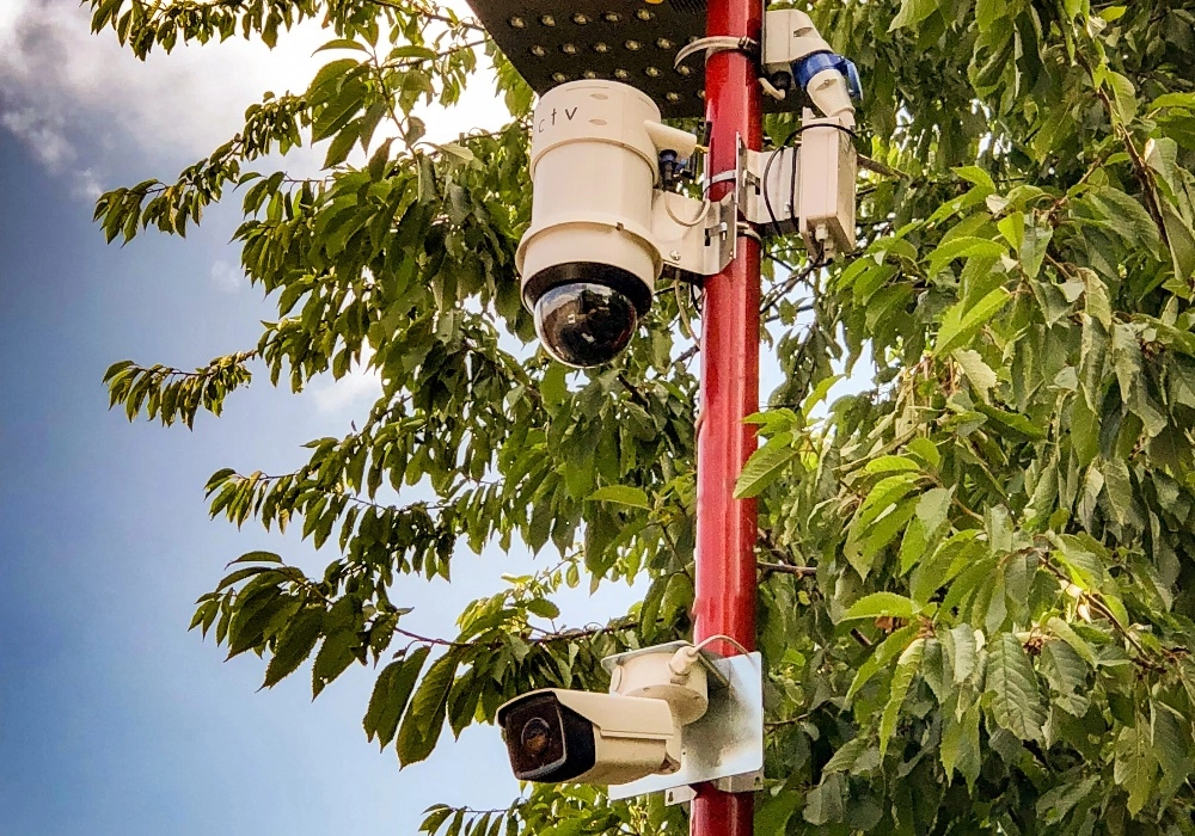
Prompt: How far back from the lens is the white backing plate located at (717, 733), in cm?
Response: 258.2 centimetres.

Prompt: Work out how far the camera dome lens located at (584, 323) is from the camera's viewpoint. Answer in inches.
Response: 108.5 inches.

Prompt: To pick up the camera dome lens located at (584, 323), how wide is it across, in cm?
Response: 12.7 centimetres.

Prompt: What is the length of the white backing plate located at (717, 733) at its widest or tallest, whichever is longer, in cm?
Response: 22.3 centimetres.

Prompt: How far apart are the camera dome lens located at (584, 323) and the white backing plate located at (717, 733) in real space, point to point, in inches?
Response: 21.5 inches.

